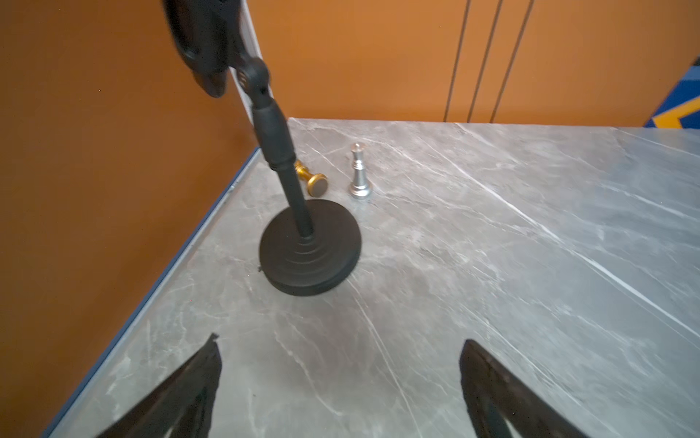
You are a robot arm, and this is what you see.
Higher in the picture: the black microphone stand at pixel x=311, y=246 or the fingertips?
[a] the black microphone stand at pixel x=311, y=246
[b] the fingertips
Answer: [a]
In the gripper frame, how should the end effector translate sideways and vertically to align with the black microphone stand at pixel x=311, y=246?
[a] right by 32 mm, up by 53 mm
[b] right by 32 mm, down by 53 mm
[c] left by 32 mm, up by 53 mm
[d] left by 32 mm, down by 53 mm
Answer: [d]
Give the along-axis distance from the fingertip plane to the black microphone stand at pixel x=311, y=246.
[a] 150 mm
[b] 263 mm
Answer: [a]
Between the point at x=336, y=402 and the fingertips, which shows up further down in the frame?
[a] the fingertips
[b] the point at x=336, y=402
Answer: [b]
